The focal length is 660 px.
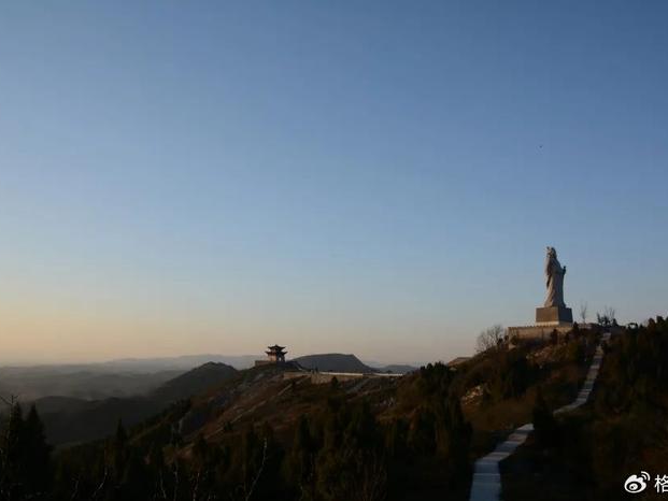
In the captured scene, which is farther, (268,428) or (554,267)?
(554,267)

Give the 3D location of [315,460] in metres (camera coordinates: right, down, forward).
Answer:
(-0.39, 4.53, 14.30)

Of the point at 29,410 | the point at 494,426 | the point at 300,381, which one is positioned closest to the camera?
the point at 29,410

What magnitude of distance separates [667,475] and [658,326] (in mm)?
23198

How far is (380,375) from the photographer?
147 feet

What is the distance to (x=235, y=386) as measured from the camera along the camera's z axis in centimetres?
5355

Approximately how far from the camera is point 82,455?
72.4 feet

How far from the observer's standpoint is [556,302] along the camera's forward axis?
1564 inches

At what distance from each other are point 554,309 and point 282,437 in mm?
19531

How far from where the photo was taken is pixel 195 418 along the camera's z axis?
4736cm

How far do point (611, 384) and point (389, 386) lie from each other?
1562 cm

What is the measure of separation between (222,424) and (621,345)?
24.8 meters

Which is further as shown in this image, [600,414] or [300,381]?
[300,381]

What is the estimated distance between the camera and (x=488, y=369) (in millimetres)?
34236

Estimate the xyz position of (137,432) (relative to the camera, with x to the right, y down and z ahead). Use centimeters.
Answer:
(-1343, 1245, 4544)

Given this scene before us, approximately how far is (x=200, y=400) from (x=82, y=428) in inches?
431

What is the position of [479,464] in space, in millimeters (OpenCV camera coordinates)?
(3672, 5423, 16701)

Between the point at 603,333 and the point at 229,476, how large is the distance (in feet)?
92.6

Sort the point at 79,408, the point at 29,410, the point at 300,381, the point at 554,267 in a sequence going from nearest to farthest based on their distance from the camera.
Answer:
the point at 29,410 → the point at 554,267 → the point at 300,381 → the point at 79,408

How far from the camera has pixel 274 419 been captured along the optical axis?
1478 inches

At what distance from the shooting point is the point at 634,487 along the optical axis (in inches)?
480

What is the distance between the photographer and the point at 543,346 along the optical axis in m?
36.7

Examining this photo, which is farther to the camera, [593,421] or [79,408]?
[79,408]
